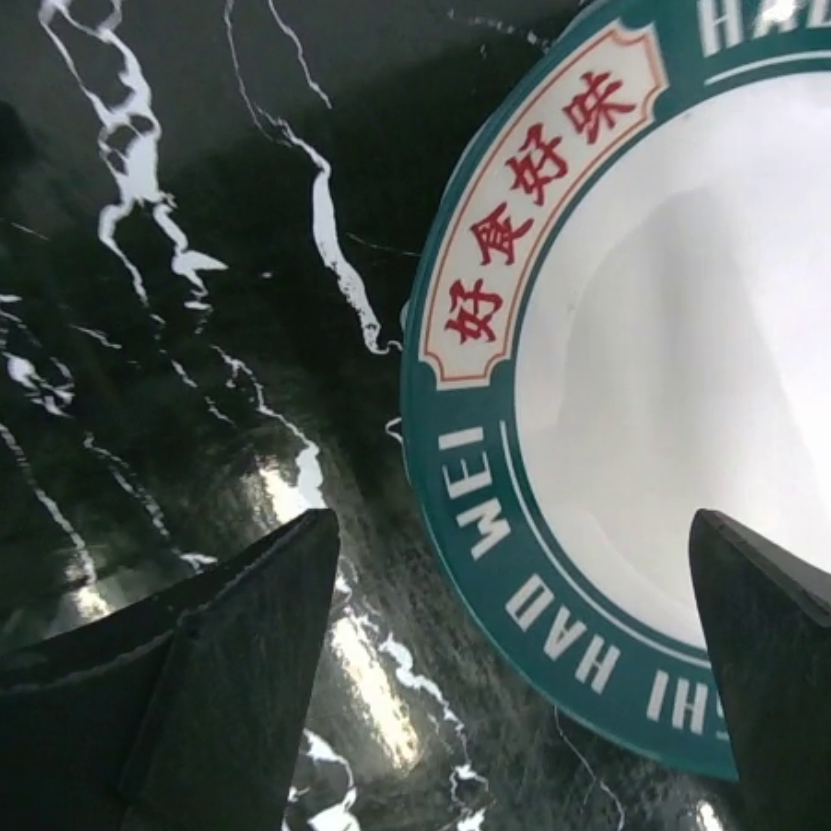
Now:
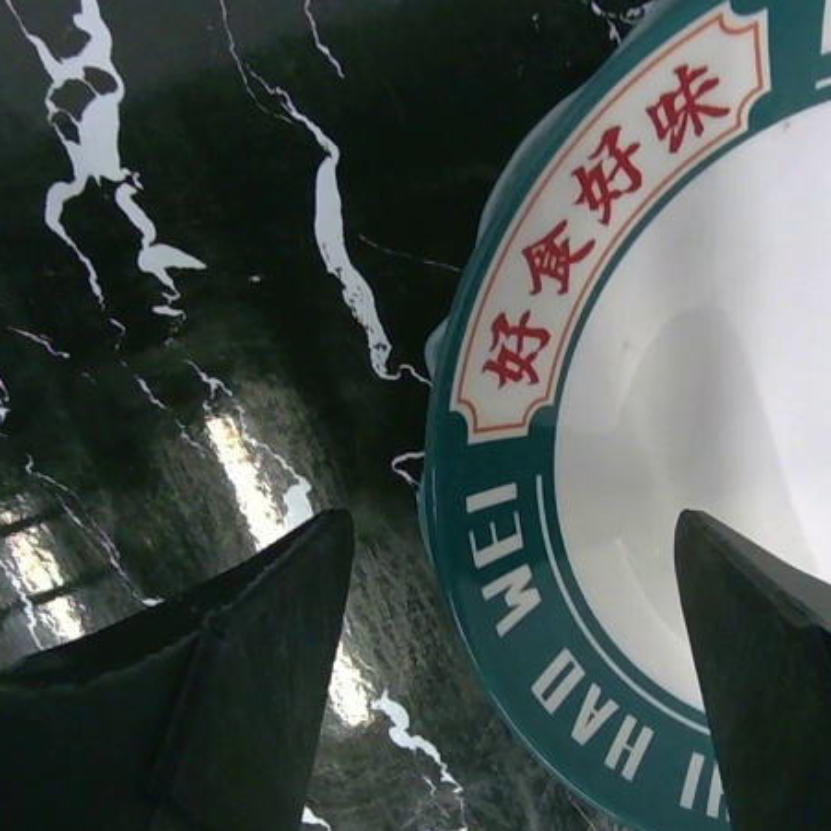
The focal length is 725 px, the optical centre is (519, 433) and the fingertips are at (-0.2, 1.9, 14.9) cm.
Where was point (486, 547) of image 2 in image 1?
[458, 481]
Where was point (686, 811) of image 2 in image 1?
[653, 723]
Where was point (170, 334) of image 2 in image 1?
[200, 324]
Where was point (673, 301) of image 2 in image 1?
[607, 269]
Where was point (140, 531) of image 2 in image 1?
[181, 496]
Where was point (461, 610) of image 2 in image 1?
[439, 536]
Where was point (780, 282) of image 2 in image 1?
[698, 249]
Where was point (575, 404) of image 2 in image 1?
[530, 358]
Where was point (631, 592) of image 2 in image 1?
[592, 527]
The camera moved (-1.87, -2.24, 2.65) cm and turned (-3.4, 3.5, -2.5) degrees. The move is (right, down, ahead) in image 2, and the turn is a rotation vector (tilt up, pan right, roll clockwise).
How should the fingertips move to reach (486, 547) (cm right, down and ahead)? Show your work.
Same point in image 1: (458, 481)
Lens distortion: small
Without the rotation = (458, 481) rotated by (3.4, -3.5, 2.5) degrees = (412, 434)
Disparity in y = 434 - 547 = -113 px
Pixels from centre = 434 - 433 = 1 px
Depth = (focal length * move down - pixels from centre * move ahead) / disparity = (725 * (-2.24) - 1 * 2.65) / (-113) = (-1624 - 2.65) / (-113) = -1626.65 / (-113) = 14.4 cm
Right of the camera = (x - centre x) * depth / focal length = (486 - 519) * 14.4 / 725 = -0.7 cm
Down from the camera = (y - centre y) * depth / focal length = (547 - 433) * 14.4 / 725 = 2.3 cm
Offset = (right, down, depth) - fingertips = (-0.7, 2.3, 14.4) - (-0.2, 1.9, 14.9) = (-0.5, 0.4, -0.5) cm
Is that point where the fingertips would close? yes
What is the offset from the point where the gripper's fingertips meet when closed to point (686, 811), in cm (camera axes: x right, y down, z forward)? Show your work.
Same point in image 1: (653, 723)
Lens distortion: small
Without the rotation = (653, 723) rotated by (3.4, -3.5, 2.5) degrees = (594, 676)
Disparity in y = 676 - 811 = -135 px
Pixels from centre = 676 - 433 = 243 px
Depth = (focal length * move down - pixels from centre * move ahead) / disparity = (725 * (-2.24) - 243 * 2.65) / (-135) = (-1624 - 643.95) / (-135) = -2267.95 / (-135) = 16.8 cm
Right of the camera = (x - centre x) * depth / focal length = (686 - 519) * 16.8 / 725 = 3.9 cm
Down from the camera = (y - centre y) * depth / focal length = (811 - 433) * 16.8 / 725 = 8.8 cm
Offset = (right, down, depth) - fingertips = (3.9, 8.8, 16.8) - (-0.2, 1.9, 14.9) = (4.1, 6.9, 1.9) cm
Is that point where the fingertips would close? no
